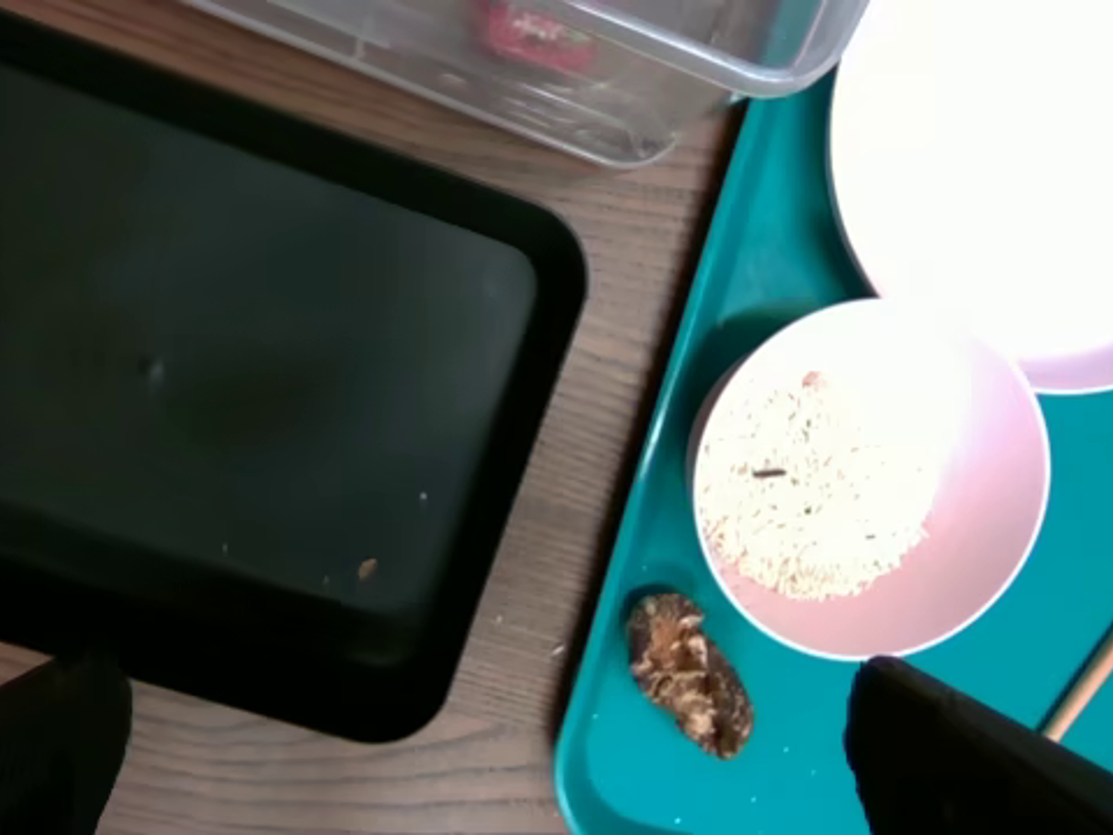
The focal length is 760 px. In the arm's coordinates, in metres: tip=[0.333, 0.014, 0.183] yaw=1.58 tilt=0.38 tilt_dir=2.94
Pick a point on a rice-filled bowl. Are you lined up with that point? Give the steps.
Rice-filled bowl: at (873, 455)
Where the gripper would land: (447, 466)
Gap right in the picture ≈ 0.154 m
Gap up in the picture ≈ 0.007 m
Picture right, in the arm's axes = (cos(yaw), sin(yaw)) = (cos(1.58), sin(1.58)) = (-0.009, 1.000)
Picture up, in the arm's axes = (-sin(yaw), cos(yaw)) = (-1.000, -0.009)
Move = gap right × picture right + gap up × picture up = 0.154 × (-0.009, 1.000) + 0.007 × (-1.000, -0.009) = (-0.008, 0.154) m
New position = tip + move = (0.333, 0.014) + (-0.008, 0.154) = (0.325, 0.168) m
Distance to move = √((-0.008)² + 0.154²) = 0.154 m
Lined up (within 0.02 m)? 0.154 ≥ 0.02, so no
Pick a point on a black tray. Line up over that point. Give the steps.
Black tray: at (156, 360)
Where the gripper would land: (447, 466)
Gap right in the picture ≈ -0.104 m
Gap up in the picture ≈ 0.039 m
Picture right, in the arm's axes = (cos(yaw), sin(yaw)) = (cos(1.58), sin(1.58)) = (-0.009, 1.000)
Picture up, in the arm's axes = (-sin(yaw), cos(yaw)) = (-1.000, -0.009)
Move = gap right × picture right + gap up × picture up = -0.104 × (-0.009, 1.000) + 0.039 × (-1.000, -0.009) = (-0.038, -0.104) m
New position = tip + move = (0.333, 0.014) + (-0.038, -0.104) = (0.295, -0.090) m
Distance to move = √((-0.038)² + (-0.104)²) = 0.111 m
Already lined up (within 0.02 m)? 0.111 ≥ 0.02, so no
